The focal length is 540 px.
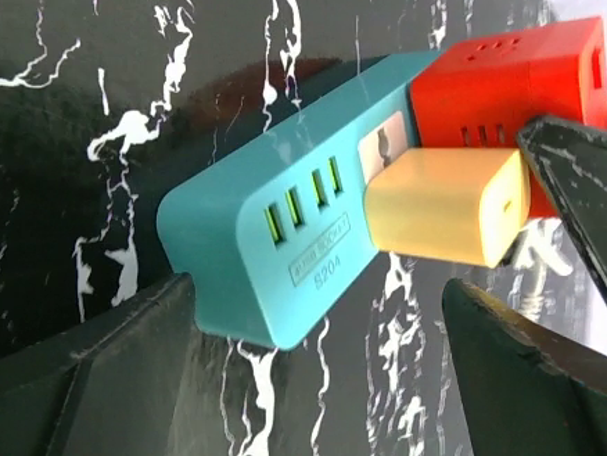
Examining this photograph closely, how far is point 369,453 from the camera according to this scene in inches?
10.32

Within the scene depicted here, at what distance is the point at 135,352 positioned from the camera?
10.7cm

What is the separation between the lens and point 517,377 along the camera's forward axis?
0.098 m

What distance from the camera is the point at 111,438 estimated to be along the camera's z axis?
0.096 m

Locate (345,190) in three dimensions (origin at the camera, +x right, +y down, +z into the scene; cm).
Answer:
(1.4, -1.2, 17.7)

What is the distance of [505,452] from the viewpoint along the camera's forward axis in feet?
0.343

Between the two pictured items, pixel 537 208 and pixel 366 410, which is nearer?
pixel 537 208

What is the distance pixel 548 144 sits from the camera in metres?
0.170

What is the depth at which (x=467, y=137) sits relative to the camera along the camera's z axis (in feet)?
0.652

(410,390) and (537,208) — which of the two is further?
(410,390)

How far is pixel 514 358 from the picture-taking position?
9.9 centimetres

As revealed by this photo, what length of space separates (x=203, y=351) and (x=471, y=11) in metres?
0.269

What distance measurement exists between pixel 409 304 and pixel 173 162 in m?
0.170

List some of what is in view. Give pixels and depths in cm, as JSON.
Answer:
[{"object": "yellow plug", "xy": [449, 204], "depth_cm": 16.6}]

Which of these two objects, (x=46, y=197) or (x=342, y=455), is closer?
(x=46, y=197)

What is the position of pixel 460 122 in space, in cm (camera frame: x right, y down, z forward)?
(5.8, -3.9, 19.6)

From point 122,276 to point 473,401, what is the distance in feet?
0.310

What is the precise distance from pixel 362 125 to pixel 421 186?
29 mm
